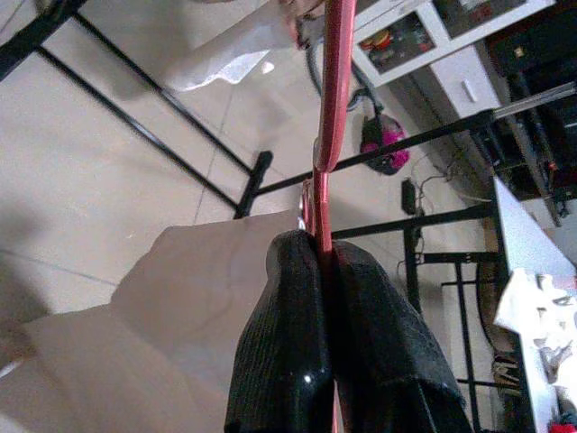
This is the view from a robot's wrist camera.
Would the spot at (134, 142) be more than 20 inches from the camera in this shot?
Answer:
Yes.
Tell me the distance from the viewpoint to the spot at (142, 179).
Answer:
Around 34.9 inches.
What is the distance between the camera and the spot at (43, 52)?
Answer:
Around 30.0 inches.
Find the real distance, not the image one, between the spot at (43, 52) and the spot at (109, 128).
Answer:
Around 7.4 inches.
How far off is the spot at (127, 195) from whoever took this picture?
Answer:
Around 33.6 inches.
